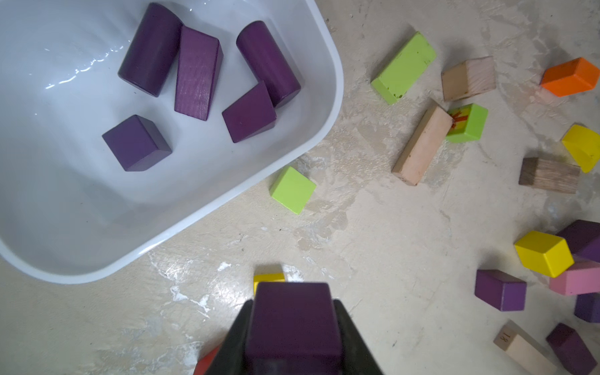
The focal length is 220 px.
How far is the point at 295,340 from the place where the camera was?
7.1 centimetres

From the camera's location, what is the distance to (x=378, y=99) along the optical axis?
229 millimetres

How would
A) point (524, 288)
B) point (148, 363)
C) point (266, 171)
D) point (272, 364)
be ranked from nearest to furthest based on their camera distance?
1. point (272, 364)
2. point (266, 171)
3. point (148, 363)
4. point (524, 288)

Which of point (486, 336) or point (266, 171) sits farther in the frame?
point (486, 336)

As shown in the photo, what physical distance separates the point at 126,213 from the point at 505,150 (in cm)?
39.7

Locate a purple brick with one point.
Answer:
(293, 321)

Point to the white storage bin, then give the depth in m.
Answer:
(331, 57), 0.151 m

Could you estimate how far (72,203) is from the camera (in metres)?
0.181

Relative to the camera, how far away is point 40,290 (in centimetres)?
19.1

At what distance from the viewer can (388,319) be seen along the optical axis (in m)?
0.252

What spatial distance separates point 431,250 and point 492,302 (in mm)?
79

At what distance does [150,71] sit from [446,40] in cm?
28.4

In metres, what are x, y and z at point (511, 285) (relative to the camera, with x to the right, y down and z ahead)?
(0.217, 0.094, 0.238)

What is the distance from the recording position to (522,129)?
261 millimetres

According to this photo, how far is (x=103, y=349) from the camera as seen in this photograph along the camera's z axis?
0.670ft

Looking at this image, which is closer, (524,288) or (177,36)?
(177,36)

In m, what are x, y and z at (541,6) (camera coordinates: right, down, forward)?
(0.270, -0.189, 0.253)

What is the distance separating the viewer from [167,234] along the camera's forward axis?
0.142 meters

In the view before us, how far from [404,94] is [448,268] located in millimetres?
187
